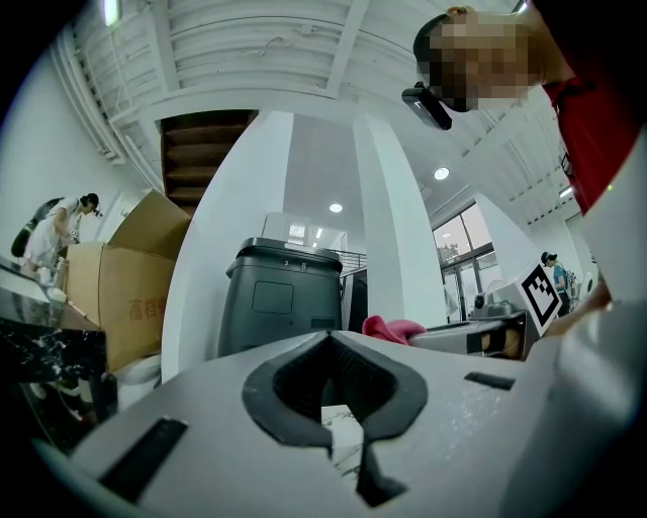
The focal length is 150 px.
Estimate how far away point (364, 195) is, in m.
0.84
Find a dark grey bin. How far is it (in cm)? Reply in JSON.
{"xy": [282, 297], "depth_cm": 60.0}
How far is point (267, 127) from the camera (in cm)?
109.5
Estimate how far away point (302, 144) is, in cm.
244.6
